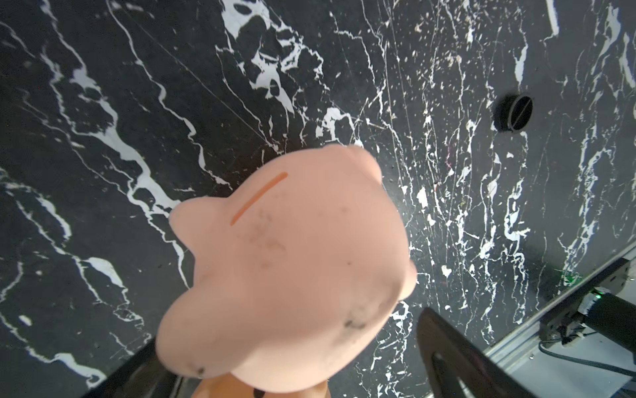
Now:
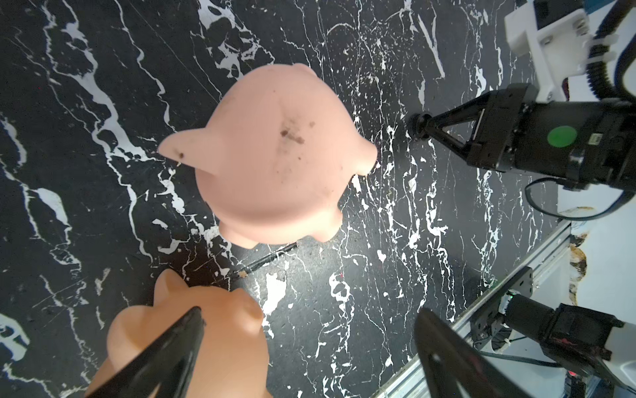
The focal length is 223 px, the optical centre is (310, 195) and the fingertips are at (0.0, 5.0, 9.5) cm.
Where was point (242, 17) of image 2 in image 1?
[279, 9]
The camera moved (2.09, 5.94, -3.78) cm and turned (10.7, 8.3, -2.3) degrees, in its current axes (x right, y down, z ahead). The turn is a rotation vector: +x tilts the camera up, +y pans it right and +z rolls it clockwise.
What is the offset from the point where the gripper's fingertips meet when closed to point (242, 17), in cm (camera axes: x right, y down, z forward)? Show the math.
Same point in image 1: (279, 9)
Lens distortion: small, but non-square pixels can throw off triangulation
Depth ≈ 18.5 cm
Right of the camera ≈ -5.6 cm
Down from the camera ≈ -13.9 cm
From the fingertips = (right, down, depth) - fingertips = (-5.6, -13.9, 18.5) - (0.0, 5.0, 9.5) = (-5.6, -18.9, 9.0) cm
Between the fingers? no
